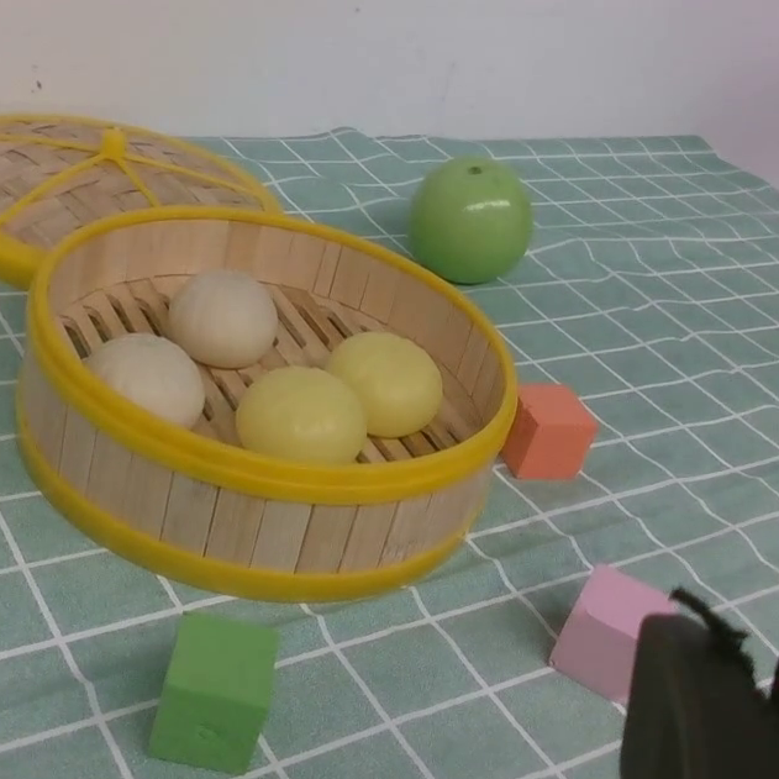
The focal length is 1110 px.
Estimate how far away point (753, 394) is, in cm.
71.3
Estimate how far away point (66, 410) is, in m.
0.436
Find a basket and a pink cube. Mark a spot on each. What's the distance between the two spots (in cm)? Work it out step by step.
Basket: at (259, 525), depth: about 42.6 cm
Pink cube: at (598, 632), depth: about 42.7 cm
Offset in the image plane: about 13.6 cm
Depth offset = 42.7 - 42.6 = 0.1 cm
Straight-line distance = sqrt(offset in the image plane^2 + depth offset^2) = sqrt(13.6^2 + 0.1^2) = 13.6 cm
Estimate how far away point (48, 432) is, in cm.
45.1
